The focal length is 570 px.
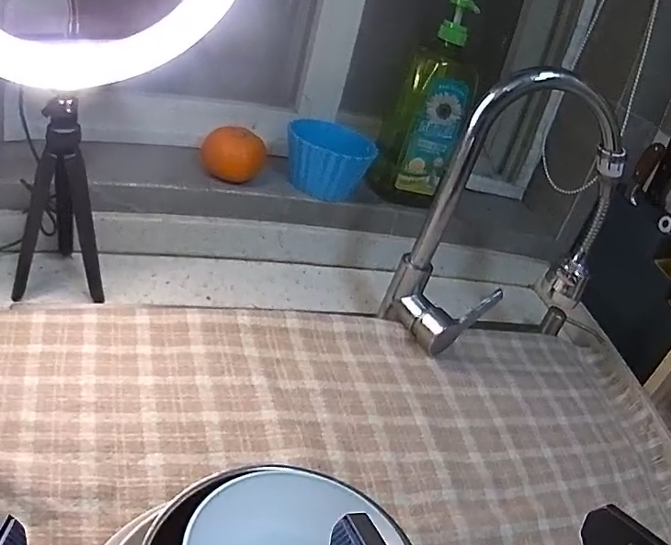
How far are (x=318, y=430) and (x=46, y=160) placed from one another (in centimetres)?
33.5

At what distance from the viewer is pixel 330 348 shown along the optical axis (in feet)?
1.781

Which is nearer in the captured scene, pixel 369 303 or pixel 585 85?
pixel 585 85

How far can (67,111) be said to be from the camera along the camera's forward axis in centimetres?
43.8

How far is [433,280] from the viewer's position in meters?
0.781

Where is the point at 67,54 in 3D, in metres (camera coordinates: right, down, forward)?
(-0.198, -0.183, 0.391)

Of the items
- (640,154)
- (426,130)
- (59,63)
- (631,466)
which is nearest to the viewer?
(59,63)

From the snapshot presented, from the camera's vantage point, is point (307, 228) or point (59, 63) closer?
point (59, 63)

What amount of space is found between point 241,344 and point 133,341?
9.9 centimetres

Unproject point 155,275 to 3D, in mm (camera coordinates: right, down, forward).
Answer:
(-197, 1, 603)

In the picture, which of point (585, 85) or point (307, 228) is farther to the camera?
point (307, 228)

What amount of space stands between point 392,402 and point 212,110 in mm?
426

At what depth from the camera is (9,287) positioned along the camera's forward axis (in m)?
0.513

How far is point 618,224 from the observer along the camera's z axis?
787 millimetres

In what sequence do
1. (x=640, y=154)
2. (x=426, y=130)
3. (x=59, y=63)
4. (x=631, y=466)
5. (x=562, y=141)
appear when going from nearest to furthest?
(x=59, y=63), (x=631, y=466), (x=426, y=130), (x=640, y=154), (x=562, y=141)

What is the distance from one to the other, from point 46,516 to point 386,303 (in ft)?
1.348

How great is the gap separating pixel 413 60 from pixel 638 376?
0.519 m

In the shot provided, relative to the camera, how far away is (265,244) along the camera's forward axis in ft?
2.228

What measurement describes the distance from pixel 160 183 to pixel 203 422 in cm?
30.4

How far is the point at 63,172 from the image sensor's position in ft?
1.553

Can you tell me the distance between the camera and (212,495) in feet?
0.770

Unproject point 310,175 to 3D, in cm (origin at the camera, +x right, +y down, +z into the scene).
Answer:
(-2.7, -11.5, 66.4)

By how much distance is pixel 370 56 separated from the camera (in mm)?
731
